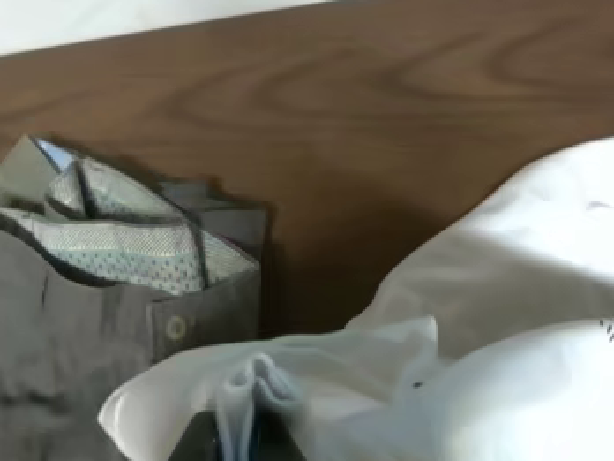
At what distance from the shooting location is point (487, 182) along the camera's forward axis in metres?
0.477

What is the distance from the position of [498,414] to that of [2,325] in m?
0.341

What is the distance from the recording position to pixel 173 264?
37.7cm

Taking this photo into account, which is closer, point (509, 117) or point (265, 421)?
point (265, 421)

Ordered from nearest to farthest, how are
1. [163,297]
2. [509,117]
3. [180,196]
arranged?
[163,297] < [180,196] < [509,117]

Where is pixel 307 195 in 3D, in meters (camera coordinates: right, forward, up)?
(-0.001, 0.486, 0.029)

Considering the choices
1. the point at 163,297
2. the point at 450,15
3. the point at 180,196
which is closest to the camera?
the point at 163,297

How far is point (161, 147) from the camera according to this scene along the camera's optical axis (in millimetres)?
517

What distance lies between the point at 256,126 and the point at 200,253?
0.554 ft

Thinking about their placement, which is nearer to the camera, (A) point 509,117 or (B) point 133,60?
(A) point 509,117

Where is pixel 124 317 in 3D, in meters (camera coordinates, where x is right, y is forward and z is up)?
(-0.129, 0.392, -0.061)

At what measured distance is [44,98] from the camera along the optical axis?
555mm

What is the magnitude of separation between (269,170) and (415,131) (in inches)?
5.05

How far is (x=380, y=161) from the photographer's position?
1.616 ft

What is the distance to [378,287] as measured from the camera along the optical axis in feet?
1.472

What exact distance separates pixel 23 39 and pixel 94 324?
357 millimetres

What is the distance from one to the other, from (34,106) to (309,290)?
0.340 m

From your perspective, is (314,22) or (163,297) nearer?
(163,297)

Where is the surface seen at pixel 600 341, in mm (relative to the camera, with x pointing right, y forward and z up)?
(162, 338, -62)

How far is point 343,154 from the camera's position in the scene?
49.9cm

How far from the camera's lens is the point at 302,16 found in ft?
1.855

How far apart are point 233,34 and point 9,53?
0.248 metres

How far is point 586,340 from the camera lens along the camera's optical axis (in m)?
0.338
